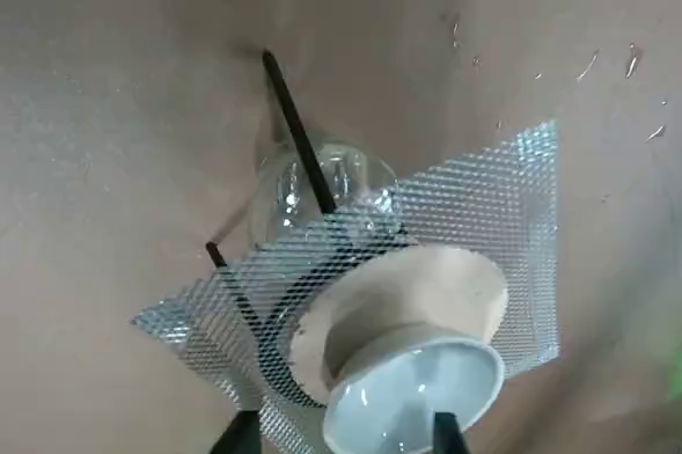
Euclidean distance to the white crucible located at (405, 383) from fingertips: 3 cm
